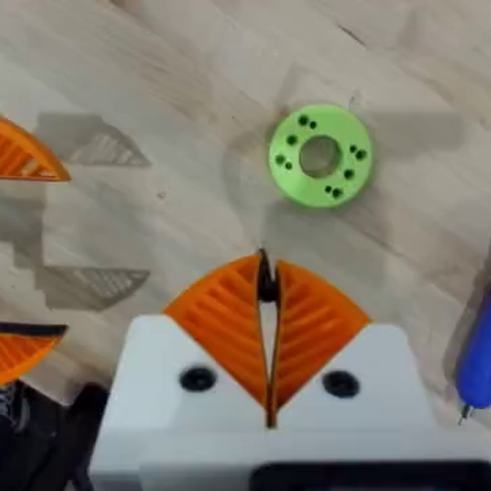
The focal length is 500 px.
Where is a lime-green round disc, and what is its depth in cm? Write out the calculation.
Location: (322, 120)
Edge pixels: (269, 156), (371, 156)
Size in the image = 371 − 269 = 102 px
Physical size ≈ 8.9 cm
Depth = focal length × physical size ÷ size in the image = 500 × 8.9 ÷ 102 = 43.6 cm
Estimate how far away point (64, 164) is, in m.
0.458
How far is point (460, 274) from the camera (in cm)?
47.2
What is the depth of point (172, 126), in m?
0.449
